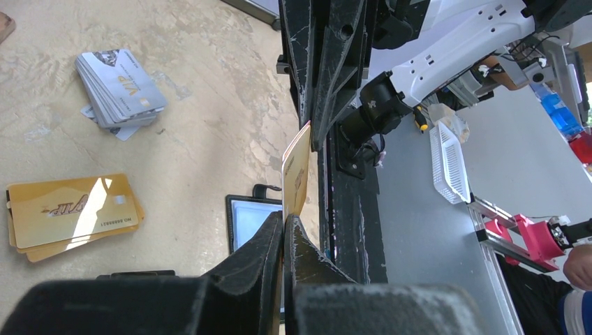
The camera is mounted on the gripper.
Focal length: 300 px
Q: Tell me the distance from the viewpoint to pixel x=526, y=142. [cm] No need to be exact.
A: 241 centimeters
Q: ok so pixel x=234, y=215 and pixel x=267, y=233, which one is further away from the camera in this shot
A: pixel x=234, y=215
Q: What distance is pixel x=218, y=250 from the camera at, in cm? No need to be exact.
A: 35 centimeters
